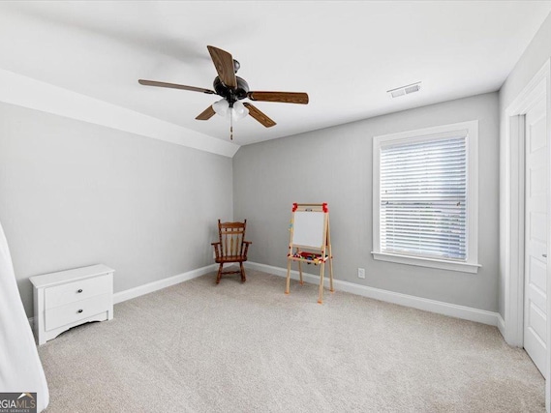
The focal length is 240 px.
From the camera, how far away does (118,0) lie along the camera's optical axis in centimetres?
136

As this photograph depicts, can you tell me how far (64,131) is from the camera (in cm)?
264

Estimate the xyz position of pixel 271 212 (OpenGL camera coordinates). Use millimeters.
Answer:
(-53, -102, -4108)

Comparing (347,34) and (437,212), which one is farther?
(437,212)

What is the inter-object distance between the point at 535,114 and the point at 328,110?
5.91ft

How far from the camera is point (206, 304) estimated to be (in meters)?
2.96

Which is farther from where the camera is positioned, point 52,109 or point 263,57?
point 52,109

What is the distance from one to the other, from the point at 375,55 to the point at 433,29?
39 cm

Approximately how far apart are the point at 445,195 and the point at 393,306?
143 centimetres

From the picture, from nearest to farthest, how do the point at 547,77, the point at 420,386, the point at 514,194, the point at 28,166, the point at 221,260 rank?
the point at 547,77, the point at 420,386, the point at 514,194, the point at 28,166, the point at 221,260

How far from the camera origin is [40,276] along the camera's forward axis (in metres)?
2.43

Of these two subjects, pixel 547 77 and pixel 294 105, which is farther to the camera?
pixel 294 105

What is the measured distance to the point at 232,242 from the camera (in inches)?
164

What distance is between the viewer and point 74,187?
271 cm

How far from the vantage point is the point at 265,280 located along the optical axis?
3.82 m

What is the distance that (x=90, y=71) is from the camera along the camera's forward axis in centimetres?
207

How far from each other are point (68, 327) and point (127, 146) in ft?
6.88

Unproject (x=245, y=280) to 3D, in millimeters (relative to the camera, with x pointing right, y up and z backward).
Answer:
(-463, -1183, -3755)

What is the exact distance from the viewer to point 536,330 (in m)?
1.73

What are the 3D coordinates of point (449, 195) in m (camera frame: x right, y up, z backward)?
(1.94, 0.12, -2.54)

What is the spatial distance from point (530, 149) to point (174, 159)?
406 cm

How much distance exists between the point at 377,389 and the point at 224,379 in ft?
3.49

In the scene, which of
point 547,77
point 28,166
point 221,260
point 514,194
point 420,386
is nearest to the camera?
point 547,77
